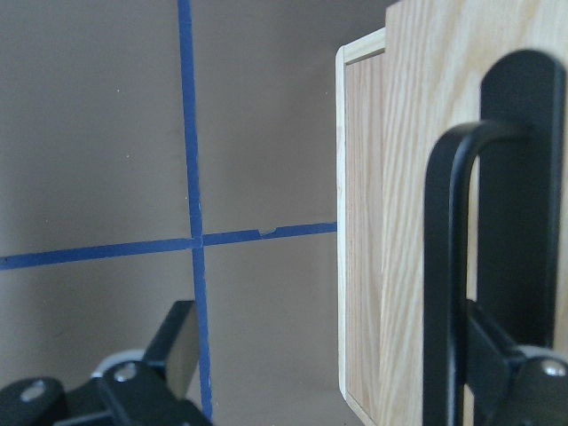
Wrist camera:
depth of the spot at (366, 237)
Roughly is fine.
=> Approx. 0.34 m
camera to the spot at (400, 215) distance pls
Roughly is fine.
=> Approx. 0.23 m
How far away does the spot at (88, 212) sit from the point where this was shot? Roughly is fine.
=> Approx. 0.31 m
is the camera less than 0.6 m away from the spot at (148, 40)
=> Yes
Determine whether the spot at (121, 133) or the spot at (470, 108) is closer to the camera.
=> The spot at (470, 108)
